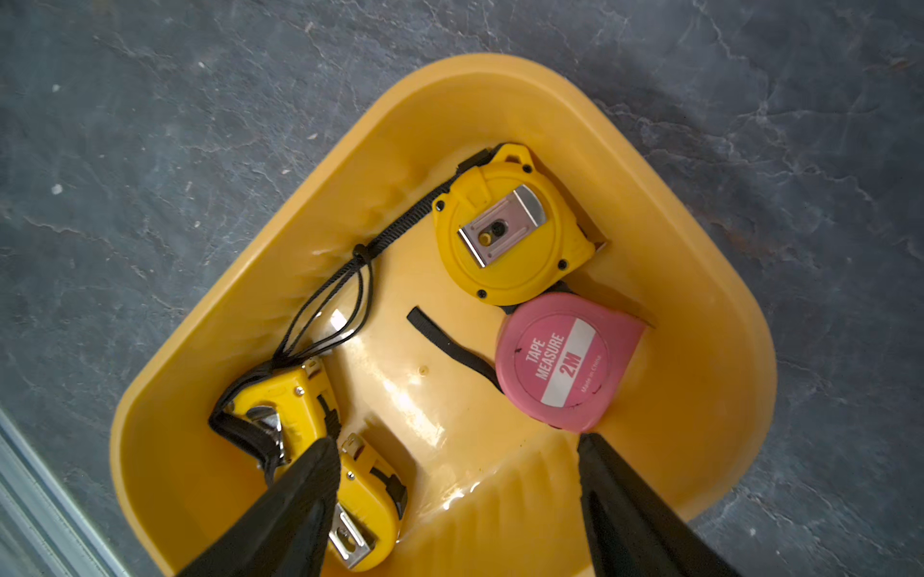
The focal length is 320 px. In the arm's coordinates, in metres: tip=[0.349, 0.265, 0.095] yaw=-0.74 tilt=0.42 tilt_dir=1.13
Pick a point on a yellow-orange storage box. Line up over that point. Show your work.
Yellow-orange storage box: pixel (699, 239)
Where the gripper would land: (476, 371)
Error right in the picture ≈ 0.072 m
Error up in the picture ≈ 0.063 m
Picture right, in the arm's axes = (cos(yaw), sin(yaw)) = (cos(-0.74), sin(-0.74)) = (0.738, -0.674)
Picture up, in the arm's axes = (-sin(yaw), cos(yaw)) = (0.674, 0.738)
Move = error right × picture right + error up × picture up = 0.072 × (0.738, -0.674) + 0.063 × (0.674, 0.738) = (0.096, -0.002) m
New position = tip + move = (0.349, 0.265) + (0.096, -0.002) = (0.445, 0.263) m
Length of the move = √(0.096² + (-0.002)²) = 0.096 m
Lined up before moving (within 0.02 m)? 0.096 ≥ 0.02, so no
